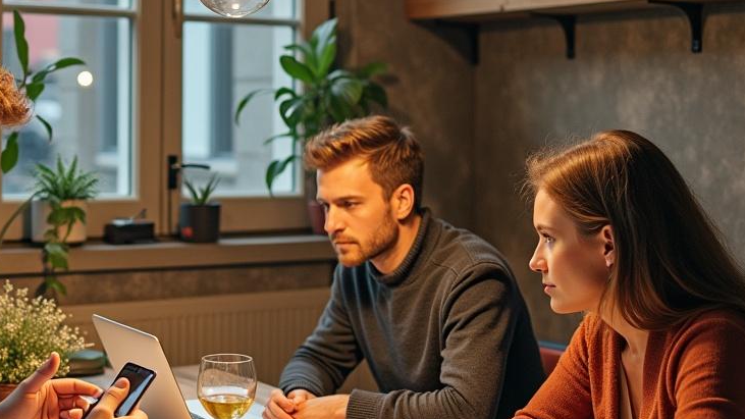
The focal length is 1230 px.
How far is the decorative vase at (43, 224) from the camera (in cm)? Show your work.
Endpoints: (25, 223), (86, 223)
Actual size: about 18.3 cm
Apparent size = 86 - 25 = 61 px
Depth = focal length * actual size / apparent size = 1230 * 18.3 / 61 = 369.0 cm
